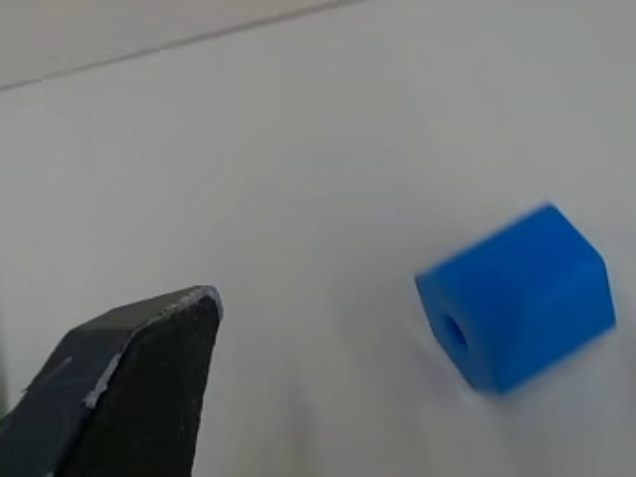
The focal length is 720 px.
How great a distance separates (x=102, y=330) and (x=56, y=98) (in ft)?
0.515

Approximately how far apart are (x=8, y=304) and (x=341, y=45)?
0.380ft

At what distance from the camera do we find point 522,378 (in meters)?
0.141

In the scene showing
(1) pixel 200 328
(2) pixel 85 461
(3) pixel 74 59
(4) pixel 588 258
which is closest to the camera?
(2) pixel 85 461

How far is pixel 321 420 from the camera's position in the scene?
145mm

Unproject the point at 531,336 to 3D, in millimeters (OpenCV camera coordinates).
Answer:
(41, 19, 134)

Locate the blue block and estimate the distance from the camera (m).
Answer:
(517, 297), 0.131 m

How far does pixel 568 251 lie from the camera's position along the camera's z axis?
0.440 ft

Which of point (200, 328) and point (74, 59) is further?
point (74, 59)

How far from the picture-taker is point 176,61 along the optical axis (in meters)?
0.222

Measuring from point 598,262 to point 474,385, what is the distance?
36mm

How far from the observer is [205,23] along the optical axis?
231 millimetres

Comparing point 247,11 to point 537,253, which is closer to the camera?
point 537,253

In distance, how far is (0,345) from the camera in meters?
0.166

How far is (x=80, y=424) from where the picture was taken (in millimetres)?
64

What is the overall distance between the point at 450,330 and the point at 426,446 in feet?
0.077

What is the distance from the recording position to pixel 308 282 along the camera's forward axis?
16.7 centimetres

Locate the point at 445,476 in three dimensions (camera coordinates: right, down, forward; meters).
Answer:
(0.025, 0.046, 0.137)
